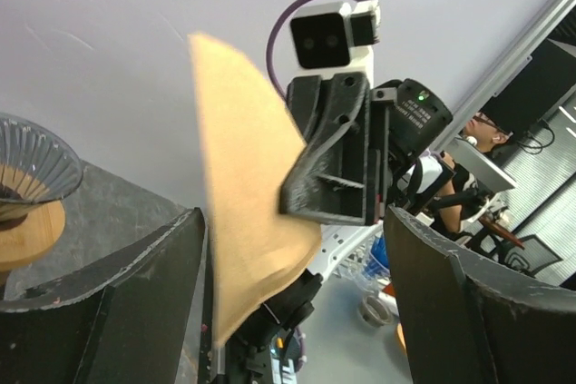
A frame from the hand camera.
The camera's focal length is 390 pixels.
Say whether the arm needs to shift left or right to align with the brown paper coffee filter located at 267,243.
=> Left, that's it.
